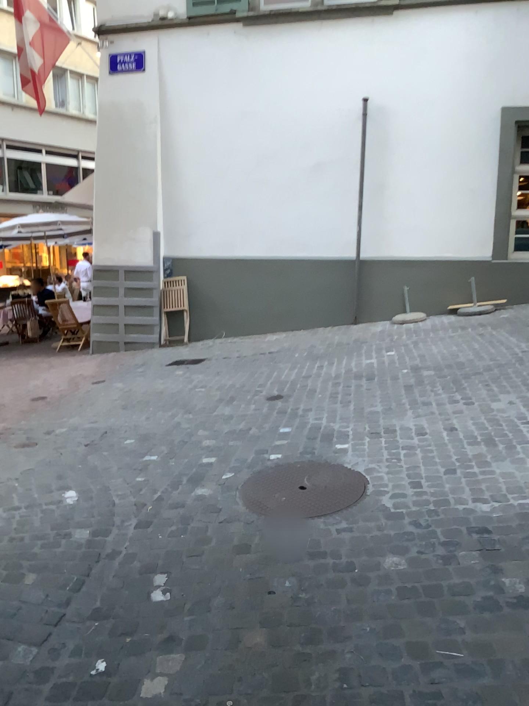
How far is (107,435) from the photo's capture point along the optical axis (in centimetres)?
440

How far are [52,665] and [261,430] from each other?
2.38m

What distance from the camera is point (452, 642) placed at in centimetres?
192

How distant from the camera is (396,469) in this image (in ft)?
10.8

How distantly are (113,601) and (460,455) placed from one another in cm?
205

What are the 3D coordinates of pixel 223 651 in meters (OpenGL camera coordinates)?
(-0.14, -1.03, -1.99)

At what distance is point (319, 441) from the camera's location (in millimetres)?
3867

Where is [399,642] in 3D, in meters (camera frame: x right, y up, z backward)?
(0.45, -0.98, -1.94)

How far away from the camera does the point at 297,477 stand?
11.0ft

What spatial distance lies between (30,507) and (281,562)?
4.77ft

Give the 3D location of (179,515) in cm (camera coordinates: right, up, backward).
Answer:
(-43, -87, -299)

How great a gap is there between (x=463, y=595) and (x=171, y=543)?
4.23ft

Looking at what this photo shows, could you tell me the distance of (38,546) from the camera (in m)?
2.70

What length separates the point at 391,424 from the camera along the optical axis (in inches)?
157

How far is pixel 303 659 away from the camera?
75.1 inches

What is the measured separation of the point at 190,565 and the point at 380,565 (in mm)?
803

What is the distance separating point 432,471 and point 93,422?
2823mm

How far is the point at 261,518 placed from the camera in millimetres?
2893
